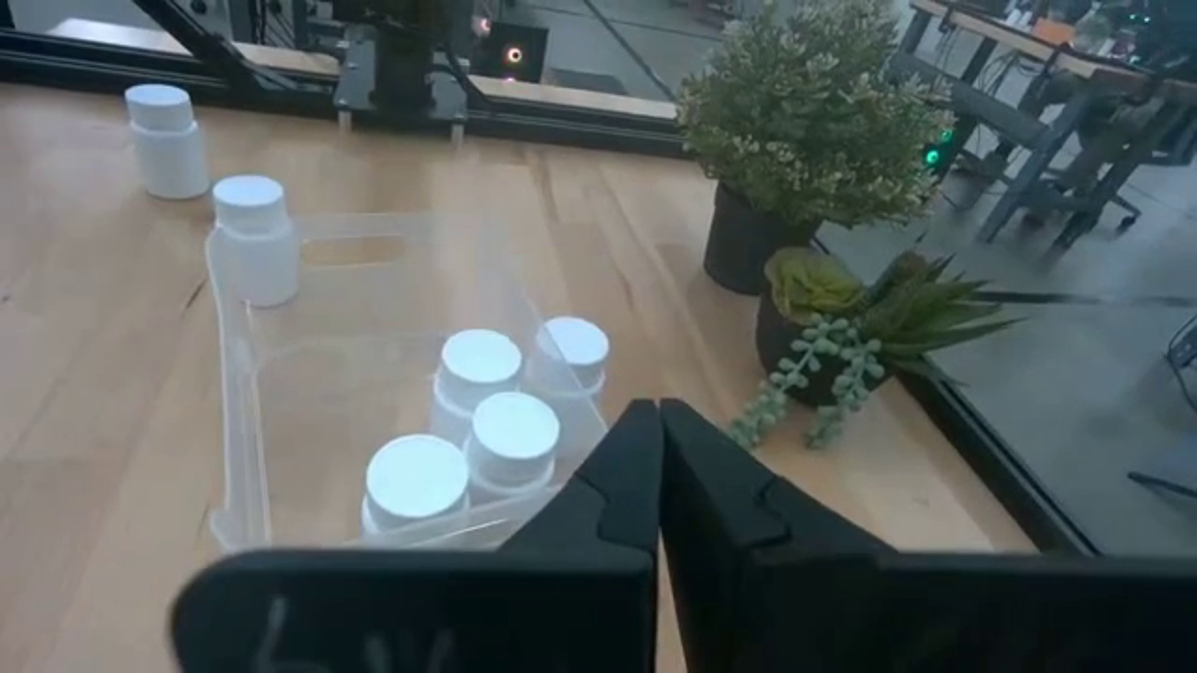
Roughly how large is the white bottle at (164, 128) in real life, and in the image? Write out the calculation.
True span ≈ 7.7 cm
Edges: (156, 85), (179, 199)
Apparent span = √((179 - 156)² + (199 - 85)²) = 116 px
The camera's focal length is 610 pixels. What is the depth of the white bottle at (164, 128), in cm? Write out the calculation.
Depth = focal length × true span / apparent span = 610 × 7.7 / 116 = 40.5 cm
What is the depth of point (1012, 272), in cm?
299.8
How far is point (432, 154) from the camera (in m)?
0.591
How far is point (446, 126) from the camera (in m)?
0.618
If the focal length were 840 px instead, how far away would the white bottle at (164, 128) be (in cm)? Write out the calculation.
Depth = focal length × true span / apparent span = 840 × 7.7 / 116 = 55.8 cm
